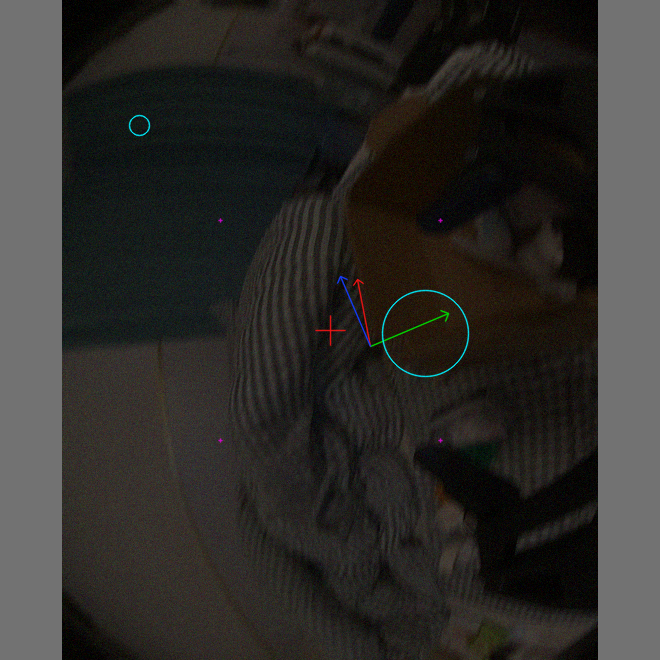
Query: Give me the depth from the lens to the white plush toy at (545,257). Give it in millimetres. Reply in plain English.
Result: It's roughly 194 millimeters from the lens.
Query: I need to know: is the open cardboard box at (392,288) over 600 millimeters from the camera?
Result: Nope.
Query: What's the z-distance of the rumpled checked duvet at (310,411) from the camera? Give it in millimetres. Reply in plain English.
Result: About 418 millimeters from the camera.
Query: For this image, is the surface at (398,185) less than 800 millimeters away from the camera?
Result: Yep.
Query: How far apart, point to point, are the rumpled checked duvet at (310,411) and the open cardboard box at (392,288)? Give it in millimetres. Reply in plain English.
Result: Somewhere around 242 millimeters.
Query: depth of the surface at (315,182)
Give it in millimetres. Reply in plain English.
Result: The depth is 1804 millimeters.
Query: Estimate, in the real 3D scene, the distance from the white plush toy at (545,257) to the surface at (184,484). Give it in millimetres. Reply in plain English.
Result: They're about 1439 millimeters apart.
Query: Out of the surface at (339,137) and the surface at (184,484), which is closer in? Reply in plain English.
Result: It looks like the surface at (184,484) is nearer.
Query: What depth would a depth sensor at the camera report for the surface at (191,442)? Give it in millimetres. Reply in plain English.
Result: Depth: 997 millimeters.
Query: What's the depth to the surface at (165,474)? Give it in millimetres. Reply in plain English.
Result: Maybe 868 millimeters.
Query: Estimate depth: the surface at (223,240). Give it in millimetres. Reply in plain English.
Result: 1503 millimeters from the camera.
